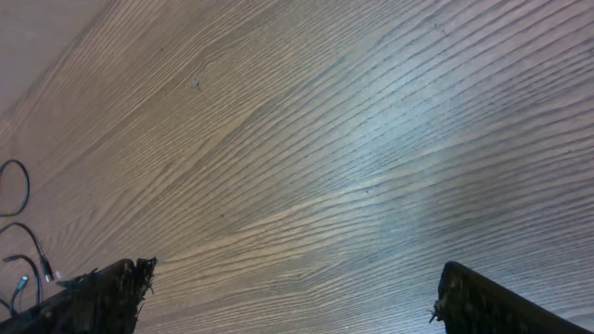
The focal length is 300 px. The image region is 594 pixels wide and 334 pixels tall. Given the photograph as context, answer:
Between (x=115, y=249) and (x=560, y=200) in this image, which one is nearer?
(x=560, y=200)

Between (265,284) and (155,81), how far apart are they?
30.5 cm

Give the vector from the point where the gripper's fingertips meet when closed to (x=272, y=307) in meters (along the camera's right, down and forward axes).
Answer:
(-0.026, 0.135, 0.264)

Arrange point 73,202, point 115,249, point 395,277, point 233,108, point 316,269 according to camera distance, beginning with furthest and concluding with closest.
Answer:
point 73,202
point 115,249
point 233,108
point 316,269
point 395,277

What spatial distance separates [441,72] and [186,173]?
0.319m

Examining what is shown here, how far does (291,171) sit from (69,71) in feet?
1.388

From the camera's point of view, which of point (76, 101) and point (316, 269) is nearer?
point (316, 269)

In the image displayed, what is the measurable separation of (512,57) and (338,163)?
174mm

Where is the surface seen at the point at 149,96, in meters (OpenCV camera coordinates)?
(-0.200, -0.097, 0.415)

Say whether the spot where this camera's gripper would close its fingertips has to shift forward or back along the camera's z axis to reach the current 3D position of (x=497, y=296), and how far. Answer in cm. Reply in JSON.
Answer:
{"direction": "back", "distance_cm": 2.4}

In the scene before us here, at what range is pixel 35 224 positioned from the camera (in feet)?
1.825

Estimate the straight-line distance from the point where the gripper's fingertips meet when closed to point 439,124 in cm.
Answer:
23.3

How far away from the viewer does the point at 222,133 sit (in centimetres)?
37.0

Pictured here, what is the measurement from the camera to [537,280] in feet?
0.821

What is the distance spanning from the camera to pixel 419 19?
273mm

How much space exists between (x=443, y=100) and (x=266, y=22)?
0.204m

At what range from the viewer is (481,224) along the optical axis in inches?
10.40

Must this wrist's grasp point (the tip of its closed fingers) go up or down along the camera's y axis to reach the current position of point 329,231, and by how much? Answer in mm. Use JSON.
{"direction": "down", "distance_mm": 36}

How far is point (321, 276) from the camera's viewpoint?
33.0 centimetres

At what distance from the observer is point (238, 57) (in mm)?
354

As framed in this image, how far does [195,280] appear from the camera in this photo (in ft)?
1.331

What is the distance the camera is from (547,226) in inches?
9.65

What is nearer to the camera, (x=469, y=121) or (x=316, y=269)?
(x=469, y=121)

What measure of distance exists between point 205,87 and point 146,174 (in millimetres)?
159

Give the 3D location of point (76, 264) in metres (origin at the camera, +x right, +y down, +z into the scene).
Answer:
(-0.375, 0.171, 0.514)

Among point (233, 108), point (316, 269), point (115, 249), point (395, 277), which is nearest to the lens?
point (395, 277)

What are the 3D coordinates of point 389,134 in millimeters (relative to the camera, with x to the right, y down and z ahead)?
(92, -31, 291)
